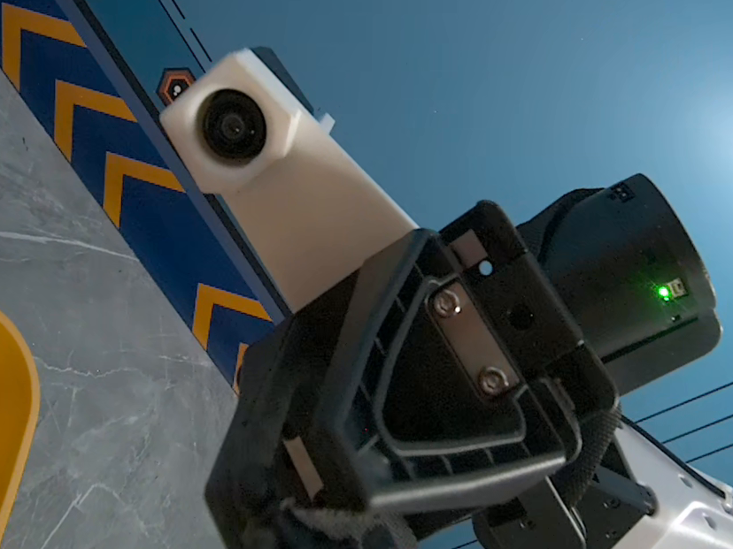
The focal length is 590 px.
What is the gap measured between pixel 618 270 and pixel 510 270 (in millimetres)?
66

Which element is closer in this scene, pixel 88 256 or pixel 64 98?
pixel 88 256

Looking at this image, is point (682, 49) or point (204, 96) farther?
point (682, 49)

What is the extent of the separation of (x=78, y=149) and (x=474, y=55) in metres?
0.42

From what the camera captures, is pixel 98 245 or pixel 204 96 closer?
pixel 204 96

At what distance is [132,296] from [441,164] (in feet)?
1.05

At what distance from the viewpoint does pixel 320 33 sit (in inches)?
21.58

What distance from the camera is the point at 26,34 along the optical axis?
21.96 inches

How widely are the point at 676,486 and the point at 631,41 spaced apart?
390 mm

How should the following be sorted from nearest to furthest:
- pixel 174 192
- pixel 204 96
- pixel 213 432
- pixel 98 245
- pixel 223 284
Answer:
1. pixel 204 96
2. pixel 98 245
3. pixel 213 432
4. pixel 174 192
5. pixel 223 284

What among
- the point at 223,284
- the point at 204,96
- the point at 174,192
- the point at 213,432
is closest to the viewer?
the point at 204,96

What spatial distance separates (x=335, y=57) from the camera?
55.7 cm

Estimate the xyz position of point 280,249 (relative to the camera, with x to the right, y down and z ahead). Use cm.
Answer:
(-2.7, -0.8, 18.1)

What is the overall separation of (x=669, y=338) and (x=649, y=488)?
0.09 m

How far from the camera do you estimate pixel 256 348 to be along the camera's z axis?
171mm

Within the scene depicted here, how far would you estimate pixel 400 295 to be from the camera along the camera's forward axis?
0.15 metres

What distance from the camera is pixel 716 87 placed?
0.55m

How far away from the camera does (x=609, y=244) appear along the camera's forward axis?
220 millimetres

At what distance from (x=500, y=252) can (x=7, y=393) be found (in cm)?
29.6

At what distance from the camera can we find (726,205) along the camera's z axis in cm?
59.8

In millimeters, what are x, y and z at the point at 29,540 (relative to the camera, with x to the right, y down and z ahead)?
(-209, 153, 366)

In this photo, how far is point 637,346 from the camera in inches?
9.05

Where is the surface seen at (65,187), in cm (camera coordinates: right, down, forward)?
(-27.6, -7.5, 52.1)
